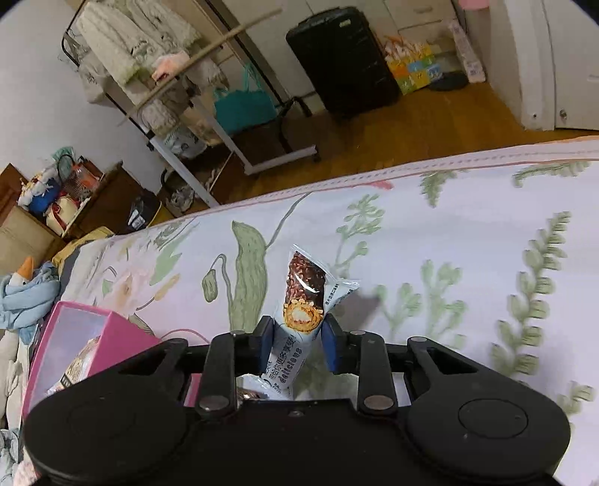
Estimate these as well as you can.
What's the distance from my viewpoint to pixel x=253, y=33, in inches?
roughly 42.8 in
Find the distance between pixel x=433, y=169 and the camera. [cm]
roughly 23.5 cm
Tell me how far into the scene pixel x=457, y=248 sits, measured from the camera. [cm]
roughly 17.3 cm
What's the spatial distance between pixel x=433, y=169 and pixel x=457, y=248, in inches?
roughly 4.0 in
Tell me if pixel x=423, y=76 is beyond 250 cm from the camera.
no
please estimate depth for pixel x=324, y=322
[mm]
roughly 133 mm
